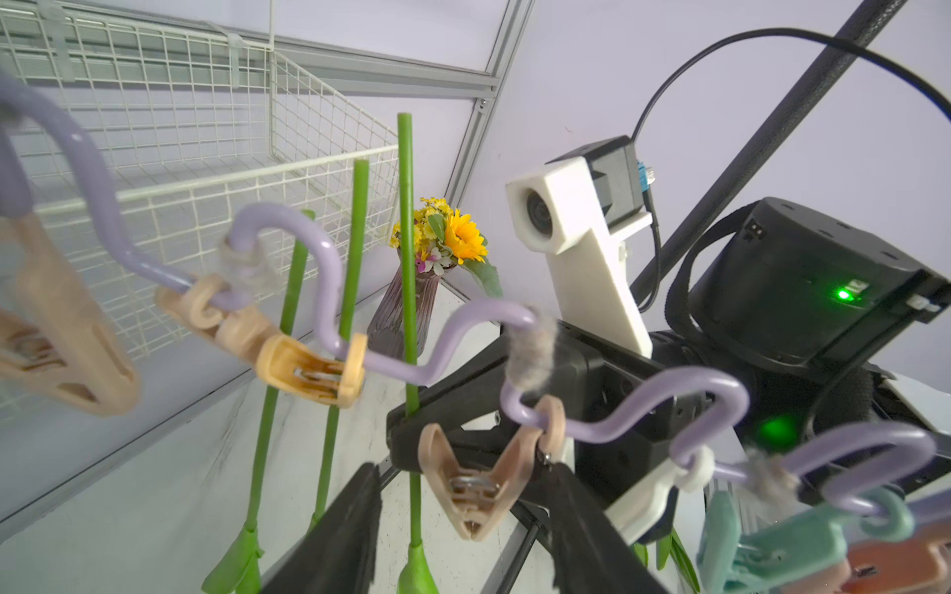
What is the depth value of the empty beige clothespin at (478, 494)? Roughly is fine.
around 0.11 metres
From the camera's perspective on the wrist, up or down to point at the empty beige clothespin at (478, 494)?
down
